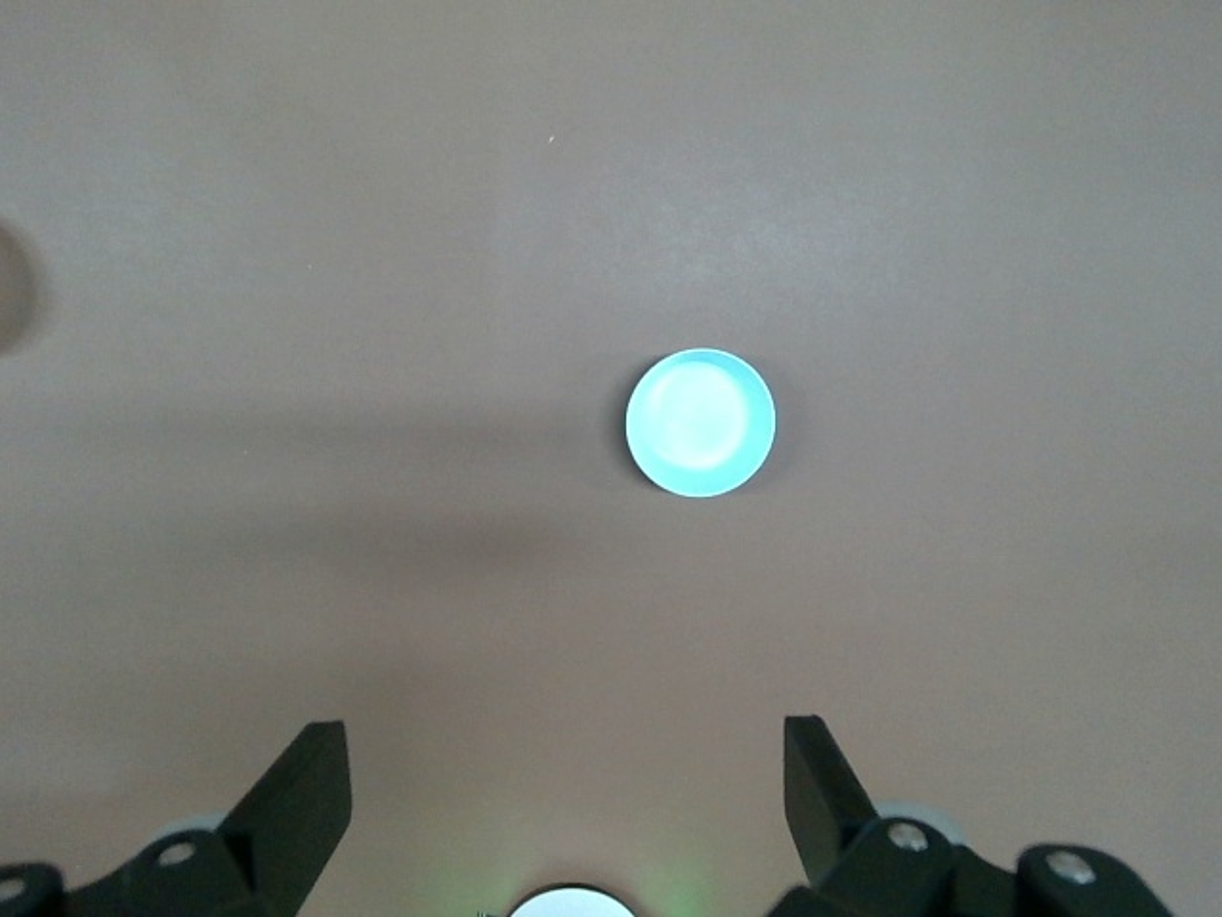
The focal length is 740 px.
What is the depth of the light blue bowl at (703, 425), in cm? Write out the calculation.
True span: about 12.5 cm
Edges: (625, 423), (776, 423)
Apparent span = 776 - 625 = 151 px
Distance from the camera = focal length * true span / apparent span = 740 * 12.5 / 151 = 61.3 cm
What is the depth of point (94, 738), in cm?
70.2
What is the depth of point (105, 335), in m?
0.623
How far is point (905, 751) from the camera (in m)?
0.705
